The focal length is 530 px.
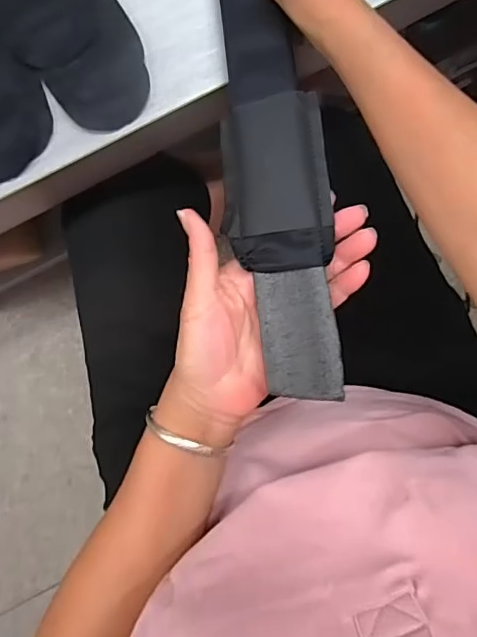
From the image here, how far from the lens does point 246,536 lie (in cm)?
31.0

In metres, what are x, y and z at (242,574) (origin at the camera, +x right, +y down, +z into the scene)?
(0.002, 0.126, 0.291)

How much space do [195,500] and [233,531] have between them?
0.165 feet

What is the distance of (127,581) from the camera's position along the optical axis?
344 millimetres

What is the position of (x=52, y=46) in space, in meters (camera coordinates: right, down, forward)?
(-0.131, -0.193, 0.345)

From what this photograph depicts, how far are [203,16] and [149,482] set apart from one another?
31.9 centimetres

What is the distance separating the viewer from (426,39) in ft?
2.89

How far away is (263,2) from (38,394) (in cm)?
97.5

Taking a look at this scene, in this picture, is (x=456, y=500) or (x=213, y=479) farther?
(x=213, y=479)

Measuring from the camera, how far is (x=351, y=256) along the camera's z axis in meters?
0.34

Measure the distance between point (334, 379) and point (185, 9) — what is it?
0.28 meters

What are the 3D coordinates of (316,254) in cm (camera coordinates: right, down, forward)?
(4.9, -4.2, 33.4)

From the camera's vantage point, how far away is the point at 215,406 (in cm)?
35.3

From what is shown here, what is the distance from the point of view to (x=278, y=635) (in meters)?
0.25

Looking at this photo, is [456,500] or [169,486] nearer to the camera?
[456,500]

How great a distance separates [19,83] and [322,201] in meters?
0.23

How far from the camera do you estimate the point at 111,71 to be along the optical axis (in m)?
0.35

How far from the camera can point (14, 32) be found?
341 millimetres

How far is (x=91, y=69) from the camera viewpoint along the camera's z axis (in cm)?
34.9

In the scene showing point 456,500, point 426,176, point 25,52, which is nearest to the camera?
point 456,500

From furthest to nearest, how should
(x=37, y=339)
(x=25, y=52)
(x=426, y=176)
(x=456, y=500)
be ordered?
(x=37, y=339)
(x=25, y=52)
(x=426, y=176)
(x=456, y=500)

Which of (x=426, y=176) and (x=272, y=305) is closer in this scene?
(x=426, y=176)

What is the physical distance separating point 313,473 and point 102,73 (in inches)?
11.70
